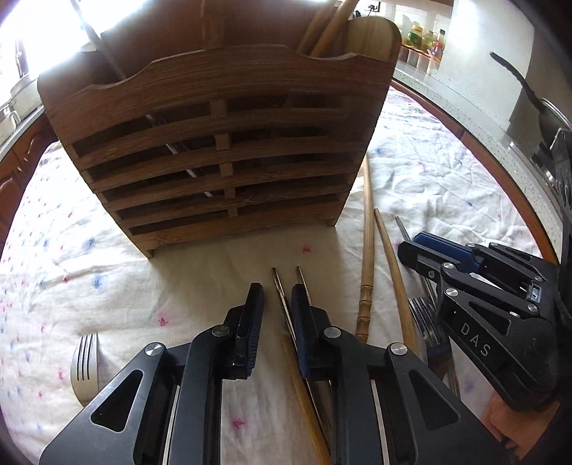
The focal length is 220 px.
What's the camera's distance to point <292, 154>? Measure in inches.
3.8 inches
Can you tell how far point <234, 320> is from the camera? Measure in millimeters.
90 millimeters
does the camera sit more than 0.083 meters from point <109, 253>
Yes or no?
yes
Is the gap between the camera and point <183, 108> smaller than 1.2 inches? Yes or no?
no
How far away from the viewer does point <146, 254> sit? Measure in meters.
0.131 meters
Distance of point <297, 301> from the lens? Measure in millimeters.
102 millimeters
